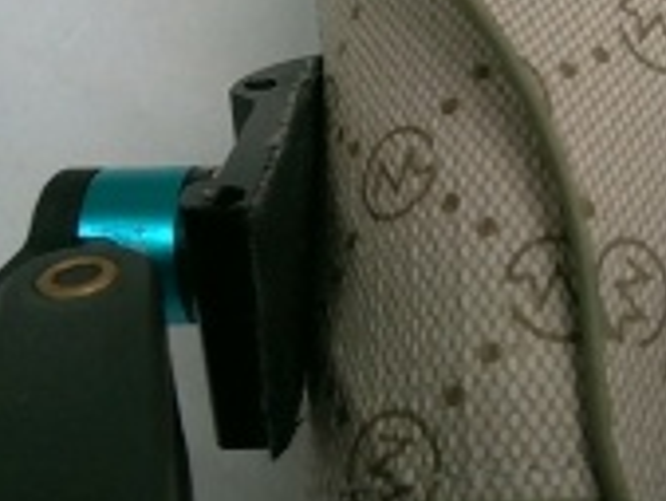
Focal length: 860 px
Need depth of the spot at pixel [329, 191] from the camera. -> Close to 8.8 centimeters.
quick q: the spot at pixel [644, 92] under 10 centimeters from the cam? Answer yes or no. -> Yes.
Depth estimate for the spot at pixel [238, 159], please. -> 8.1 centimeters, roughly.
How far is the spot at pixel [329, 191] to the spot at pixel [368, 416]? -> Close to 2.3 centimeters.
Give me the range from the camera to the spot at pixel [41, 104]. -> It's 12.5 centimeters away.
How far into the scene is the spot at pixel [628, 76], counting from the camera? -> 7.5 centimeters or so.
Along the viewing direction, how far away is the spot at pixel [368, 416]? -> I'd say 7.8 centimeters.
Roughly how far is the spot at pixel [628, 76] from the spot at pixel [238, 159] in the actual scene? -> 3.7 centimeters or so.
